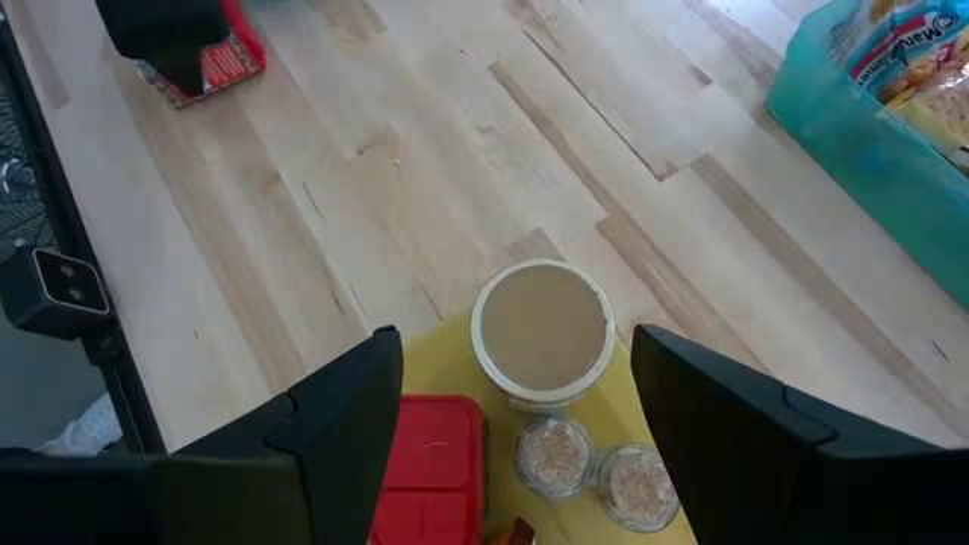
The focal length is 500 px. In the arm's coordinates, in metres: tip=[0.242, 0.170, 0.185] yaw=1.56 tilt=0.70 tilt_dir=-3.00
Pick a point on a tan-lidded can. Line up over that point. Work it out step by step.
Tan-lidded can: at (544, 333)
Going straight down, the gripper lands at: (537, 391)
Offset right in the picture ≈ 0.004 m
Offset up in the picture ≈ 0.023 m
Picture right, in the arm's axes = (cos(yaw), sin(yaw)) = (cos(1.56), sin(1.56)) = (0.011, 1.000)
Picture up, in the arm's axes = (-sin(yaw), cos(yaw)) = (-1.000, 0.011)
Move = offset right · picture right + offset up · picture up = 0.004 · (0.011, 1.000) + 0.023 · (-1.000, 0.011) = (-0.023, 0.004) m
Goal = tip + move = (0.242, 0.170) + (-0.023, 0.004) = (0.219, 0.174) m
Length of the move = √((-0.023)² + 0.004²) = 0.023 m
Lined up already (within 0.02 m)? 0.023 ≥ 0.02, so no
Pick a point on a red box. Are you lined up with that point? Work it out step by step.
Red box: at (432, 456)
Going straight down, the gripper lands at: (537, 391)
Offset right in the picture ≈ -0.046 m
Offset up in the picture ≈ -0.024 m
Picture right, in the arm's axes = (cos(yaw), sin(yaw)) = (cos(1.56), sin(1.56)) = (0.011, 1.000)
Picture up, in the arm's axes = (-sin(yaw), cos(yaw)) = (-1.000, 0.011)
Move = offset right · picture right + offset up · picture up = -0.046 · (0.011, 1.000) + (-0.024) · (-1.000, 0.011) = (0.023, -0.046) m
Goal = tip + move = (0.242, 0.170) + (0.023, -0.046) = (0.265, 0.124) m
Length of the move = √(0.023² + (-0.046)²) = 0.051 m
Lined up (within 0.02 m)? 0.051 ≥ 0.02, so no
